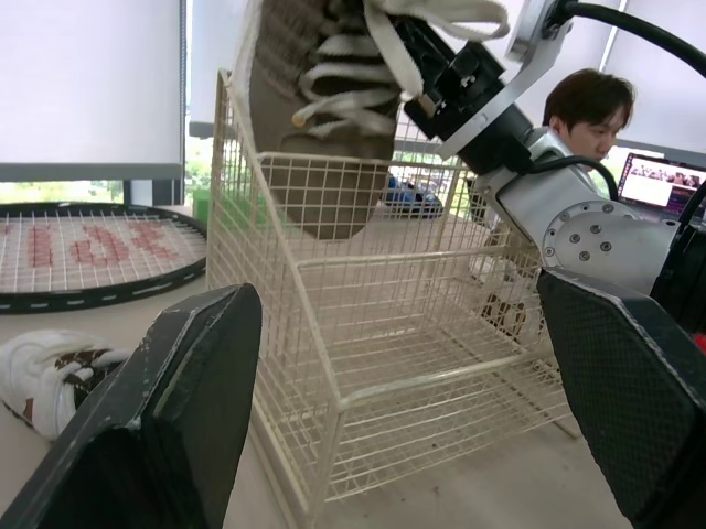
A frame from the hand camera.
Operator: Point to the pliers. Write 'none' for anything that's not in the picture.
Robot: none
Operator: Which is at a greater distance from the camera, the basket at (x=386, y=365) or the point at (x=488, y=109)? Write 'none' for anything that's not in the picture.
Robot: basket at (x=386, y=365)
